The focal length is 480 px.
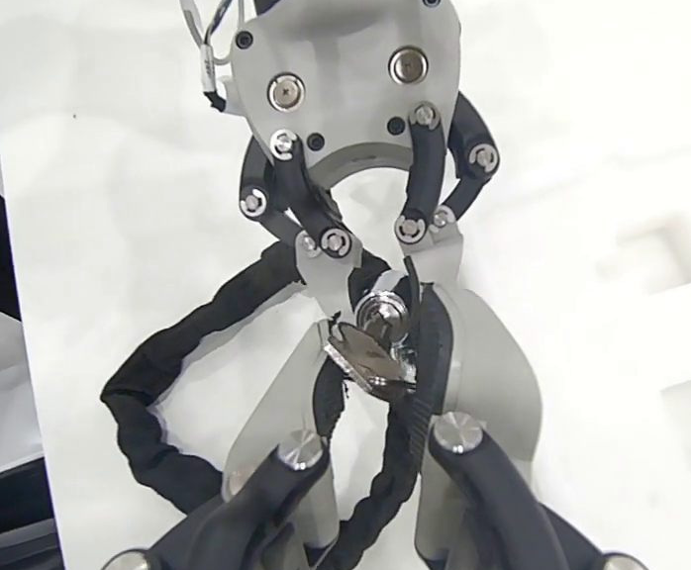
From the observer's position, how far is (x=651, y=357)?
0.731 feet

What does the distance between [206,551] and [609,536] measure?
208mm

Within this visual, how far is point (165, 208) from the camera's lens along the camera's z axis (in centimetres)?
34.9

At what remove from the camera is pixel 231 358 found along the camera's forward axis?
302 millimetres

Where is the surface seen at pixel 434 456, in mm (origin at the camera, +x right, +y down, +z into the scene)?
(15, 31, 82)

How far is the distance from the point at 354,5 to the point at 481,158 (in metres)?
0.06

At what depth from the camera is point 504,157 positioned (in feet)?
1.01

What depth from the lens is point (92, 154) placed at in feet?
1.24

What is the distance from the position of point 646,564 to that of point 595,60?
1.039 feet

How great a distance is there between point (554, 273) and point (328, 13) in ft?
0.56

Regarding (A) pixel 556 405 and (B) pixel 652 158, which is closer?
(A) pixel 556 405

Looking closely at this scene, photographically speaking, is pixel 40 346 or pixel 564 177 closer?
pixel 564 177

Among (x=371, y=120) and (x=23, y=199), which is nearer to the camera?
(x=371, y=120)

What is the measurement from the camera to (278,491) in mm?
79

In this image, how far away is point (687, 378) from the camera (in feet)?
0.71

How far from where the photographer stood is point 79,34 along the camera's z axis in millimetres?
429

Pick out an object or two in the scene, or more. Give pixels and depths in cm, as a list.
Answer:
- key (372,362): 11.8 cm
- lock (382,310): 14.8 cm

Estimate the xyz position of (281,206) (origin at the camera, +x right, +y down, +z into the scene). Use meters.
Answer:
(-0.023, -0.026, 0.167)
